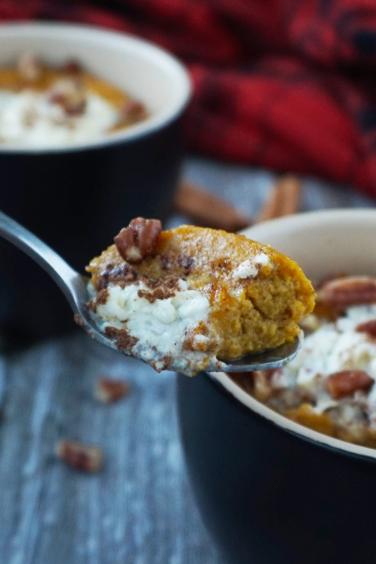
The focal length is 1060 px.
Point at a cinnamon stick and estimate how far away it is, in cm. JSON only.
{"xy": [208, 208], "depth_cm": 41.7}
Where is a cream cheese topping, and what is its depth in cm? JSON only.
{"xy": [160, 325], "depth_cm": 24.8}
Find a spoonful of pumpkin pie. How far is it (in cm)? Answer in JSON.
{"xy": [198, 299], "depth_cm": 24.6}
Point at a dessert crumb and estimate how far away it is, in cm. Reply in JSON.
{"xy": [110, 389], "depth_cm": 35.9}
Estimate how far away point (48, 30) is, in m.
0.435
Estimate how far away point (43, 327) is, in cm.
37.8
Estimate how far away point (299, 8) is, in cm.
52.6
